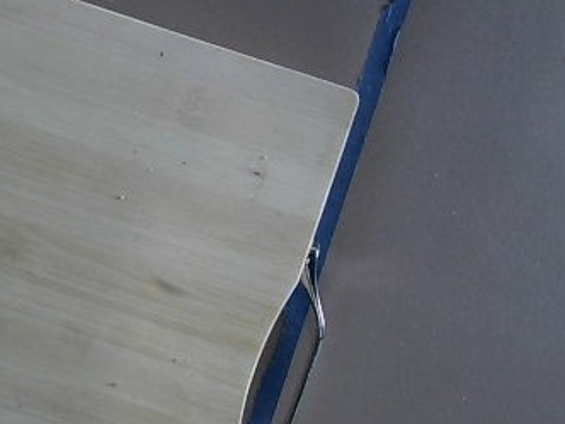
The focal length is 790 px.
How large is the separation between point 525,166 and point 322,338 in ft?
0.366

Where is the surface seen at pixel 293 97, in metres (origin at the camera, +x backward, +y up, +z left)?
(-0.325, 0.047, -0.004)

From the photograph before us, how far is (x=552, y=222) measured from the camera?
0.348m

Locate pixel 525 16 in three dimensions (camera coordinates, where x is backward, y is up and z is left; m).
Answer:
(-0.342, 0.081, -0.099)

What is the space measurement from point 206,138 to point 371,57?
0.078m

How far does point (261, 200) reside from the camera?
32.5 cm

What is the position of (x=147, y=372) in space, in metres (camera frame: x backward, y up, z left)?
(-0.324, -0.067, 0.056)

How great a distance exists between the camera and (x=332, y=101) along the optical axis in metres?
0.326

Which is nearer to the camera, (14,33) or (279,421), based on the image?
(14,33)

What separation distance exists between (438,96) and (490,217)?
0.183 ft

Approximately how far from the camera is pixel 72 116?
1.039ft

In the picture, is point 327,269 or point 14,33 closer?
point 14,33

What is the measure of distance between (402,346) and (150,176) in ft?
0.426

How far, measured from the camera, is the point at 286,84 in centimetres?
32.4

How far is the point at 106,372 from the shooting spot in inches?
12.68

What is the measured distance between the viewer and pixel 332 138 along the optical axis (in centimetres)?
32.7

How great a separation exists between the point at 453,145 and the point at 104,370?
0.174 meters

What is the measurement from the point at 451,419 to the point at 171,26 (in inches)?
8.12

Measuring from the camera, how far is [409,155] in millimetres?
341

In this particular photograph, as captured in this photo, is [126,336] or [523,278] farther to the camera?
[523,278]

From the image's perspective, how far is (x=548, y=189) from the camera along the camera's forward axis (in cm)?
34.7
